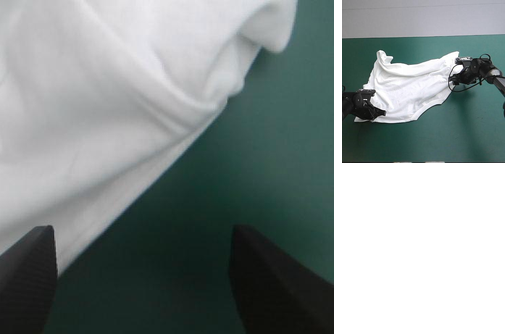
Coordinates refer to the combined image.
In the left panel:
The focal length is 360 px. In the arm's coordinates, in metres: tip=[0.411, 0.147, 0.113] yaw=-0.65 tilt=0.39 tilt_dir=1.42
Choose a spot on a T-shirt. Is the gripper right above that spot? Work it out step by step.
T-shirt: at (50, 109)
Going straight down, the gripper lands at: (152, 232)
Error right in the image ≈ -0.035 m
Error up in the image ≈ 0.050 m
Image right, in the arm's axes = (cos(yaw), sin(yaw)) = (cos(-0.65), sin(-0.65)) = (0.796, -0.605)
Image up, in the arm's axes = (-sin(yaw), cos(yaw)) = (0.605, 0.796)
Move = error right * image right + error up * image up = -0.035 * (0.796, -0.605) + 0.050 * (0.605, 0.796) = (0.002, 0.061) m
Goal = tip + move = (0.411, 0.147) + (0.002, 0.061) = (0.413, 0.208) m
Length of the move = sqrt(0.002^2 + 0.061^2) = 0.061 m
Lined up (within 0.02 m)? 0.061 >= 0.02, so no
